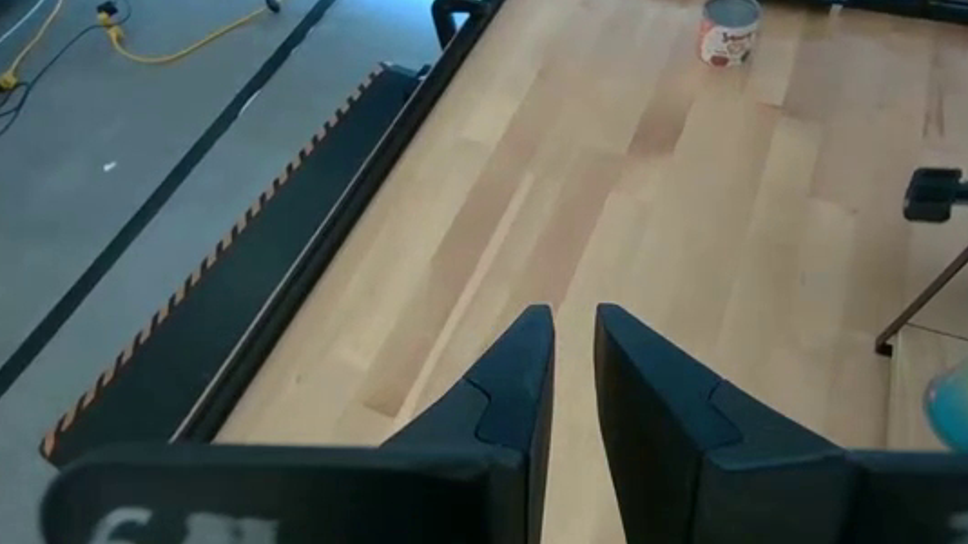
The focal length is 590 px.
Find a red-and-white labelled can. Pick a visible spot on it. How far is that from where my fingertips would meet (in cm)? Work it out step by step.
Where the fingertips would meet: pixel (569, 329), depth ≈ 11.0 cm
Red-and-white labelled can: pixel (733, 11), depth ≈ 66.5 cm
Forward = object depth - fingertip depth = 66.5 - 11.0 = 55.5 cm
Right of the fingertips ≈ 23.9 cm
Down from the fingertips ≈ -26.5 cm
Total distance = √(forward² + right² + down²) = √(55.5² + 23.9² + (-26.5)²) = 66.0 cm
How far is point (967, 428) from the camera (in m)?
0.385
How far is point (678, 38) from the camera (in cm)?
73.3
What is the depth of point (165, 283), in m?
1.690
